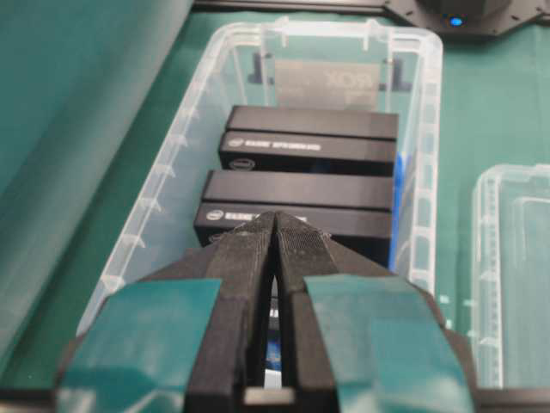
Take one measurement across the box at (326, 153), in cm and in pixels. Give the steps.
Actual size ~ 14.4 cm
Opposite edges: (219, 149), (394, 157)
Size in pixels = sqrt((394 - 219)**2 + (157 - 149)**2) = 175 px
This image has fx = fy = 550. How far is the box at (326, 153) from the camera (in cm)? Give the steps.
Distance from the camera = focal length * actual size / size in pixels = 550 * 14.4 / 175 = 45.3 cm
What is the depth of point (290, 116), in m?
0.481
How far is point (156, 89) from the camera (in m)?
0.711
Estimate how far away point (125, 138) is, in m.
0.655
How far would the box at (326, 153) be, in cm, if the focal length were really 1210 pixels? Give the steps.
Distance from the camera = focal length * actual size / size in pixels = 1210 * 14.4 / 175 = 99.6 cm
